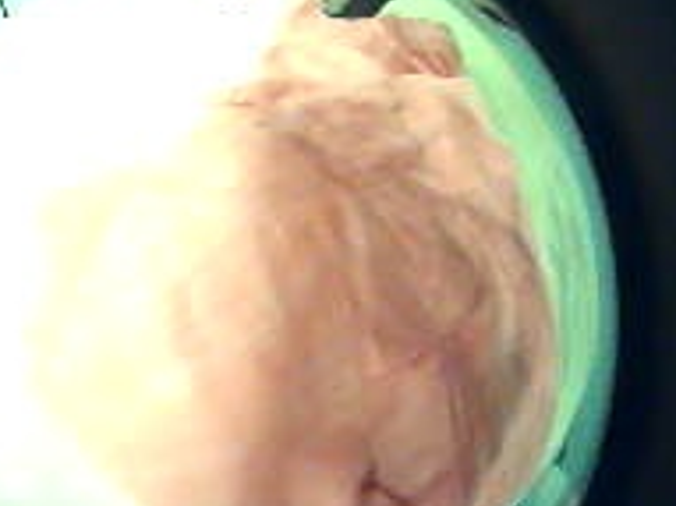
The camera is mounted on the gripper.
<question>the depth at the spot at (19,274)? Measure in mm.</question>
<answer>around 79 mm</answer>
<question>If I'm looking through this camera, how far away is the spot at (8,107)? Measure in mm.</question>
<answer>around 89 mm</answer>
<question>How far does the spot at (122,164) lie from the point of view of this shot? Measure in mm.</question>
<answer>around 113 mm</answer>
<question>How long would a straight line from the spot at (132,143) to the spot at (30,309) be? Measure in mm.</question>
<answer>around 126 mm</answer>
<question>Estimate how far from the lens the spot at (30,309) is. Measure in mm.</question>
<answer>around 80 mm</answer>
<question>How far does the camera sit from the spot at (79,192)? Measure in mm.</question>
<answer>around 101 mm</answer>
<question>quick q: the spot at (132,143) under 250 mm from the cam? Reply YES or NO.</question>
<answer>YES</answer>
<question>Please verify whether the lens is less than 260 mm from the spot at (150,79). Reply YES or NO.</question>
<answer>YES</answer>
